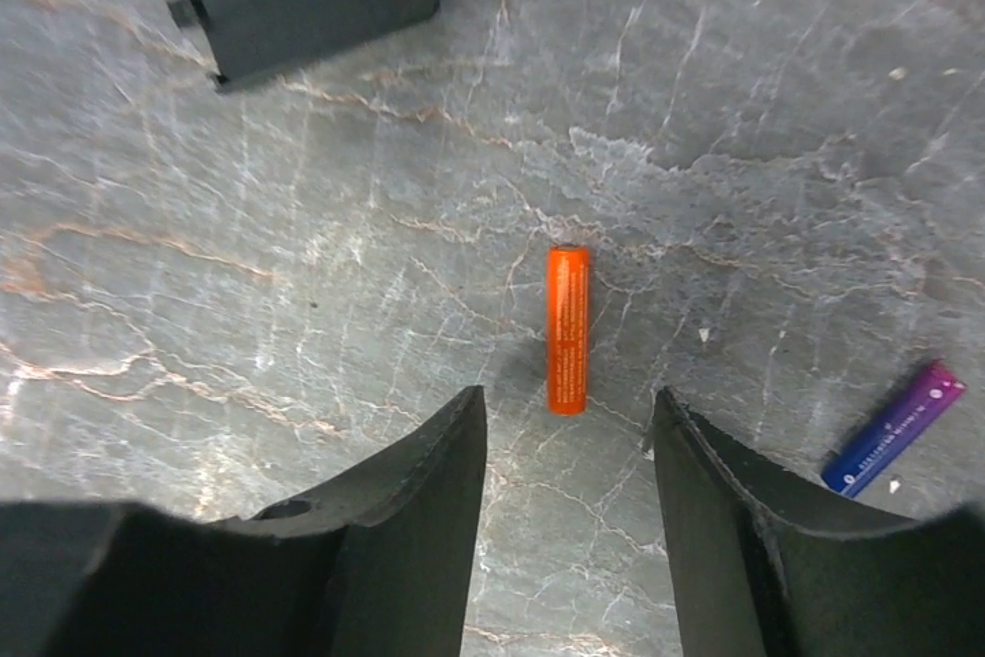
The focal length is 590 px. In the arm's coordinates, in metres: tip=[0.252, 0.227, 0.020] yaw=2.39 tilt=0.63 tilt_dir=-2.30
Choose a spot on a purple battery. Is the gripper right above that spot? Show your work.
Purple battery: pixel (935, 389)
Going straight down, the gripper lands at: (569, 391)
Gap right in the image: about 0.093 m
Gap up in the image: about 0.001 m
Image right, in the arm's axes = (cos(yaw), sin(yaw)) = (cos(2.39), sin(2.39)) = (-0.731, 0.683)
Image up, in the arm's axes = (-sin(yaw), cos(yaw)) = (-0.683, -0.731)
Move = gap right * image right + gap up * image up = 0.093 * (-0.731, 0.683) + 0.001 * (-0.683, -0.731) = (-0.069, 0.063) m
Target = tip + move = (0.252, 0.227) + (-0.069, 0.063) = (0.183, 0.290) m
Length of the move = sqrt((-0.069)^2 + 0.063^2) = 0.093 m
Lined up (within 0.02 m)? 0.093 >= 0.02, so no
